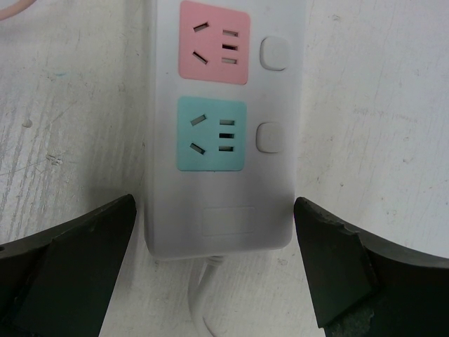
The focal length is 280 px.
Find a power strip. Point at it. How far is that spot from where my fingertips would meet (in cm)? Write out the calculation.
Where the fingertips would meet: at (213, 203), depth ≈ 14.9 cm
Power strip: at (226, 60), depth ≈ 12.7 cm
Forward = object depth − fingertip depth = 12.7 − 14.9 = -2.2 cm
Right of the fingertips ≈ 0.7 cm
Down from the fingertips ≈ -6.9 cm
Total distance = √(forward² + right² + down²) = √((-2.2)² + 0.7² + (-6.9)²) = 7.3 cm
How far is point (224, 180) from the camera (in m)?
0.134
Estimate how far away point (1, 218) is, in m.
0.131
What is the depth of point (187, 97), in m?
0.124
